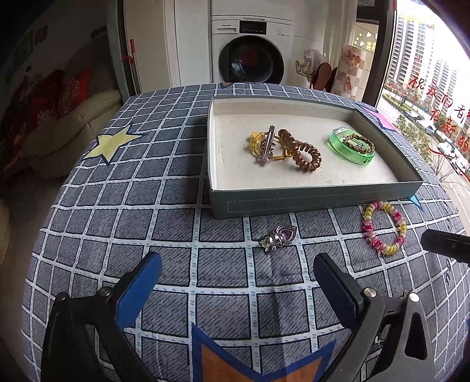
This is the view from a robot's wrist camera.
(1) How far away does the silver clip at (283, 235) sit from the point where this was shot? Use centimetres. No need to be exact. Answer in a sentence.
Solution: The camera is separated from the silver clip at (283, 235) by 14 cm.
(2) I'd like the distance from the camera to the washing machine. Use centimetres. No need to be exact. Answer in a sentence.
Solution: Judging by eye, the washing machine is 91 cm from the camera.
